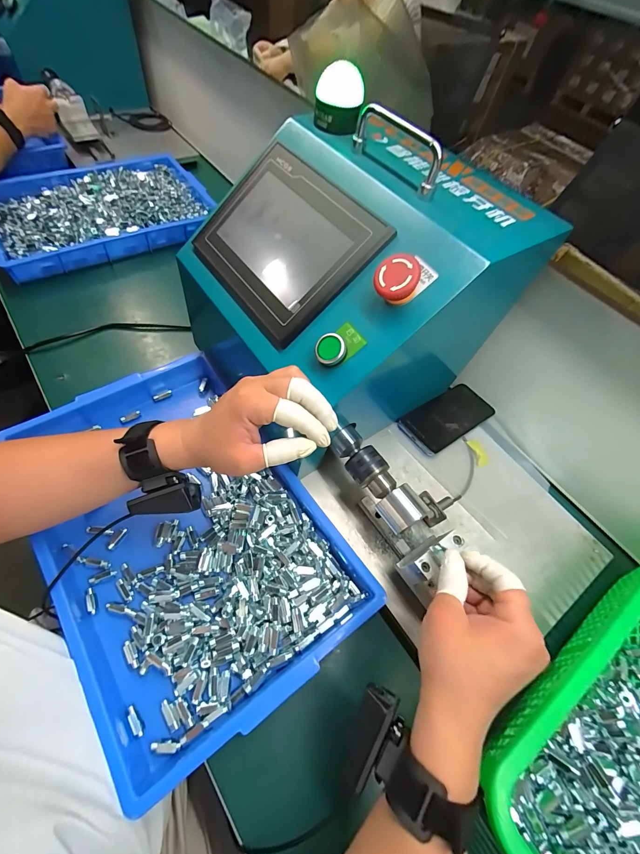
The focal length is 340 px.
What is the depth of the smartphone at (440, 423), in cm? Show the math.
Edge pixels: (412, 440), (479, 396)
Physical size parallel to the image plane ≈ 12.0 cm
Size in pixels = √((479 - 412)² + (440 - 396)²) = 80 px
Depth = focal length · physical size / size in pixels = 340 · 12.0 / 80 = 51.0 cm
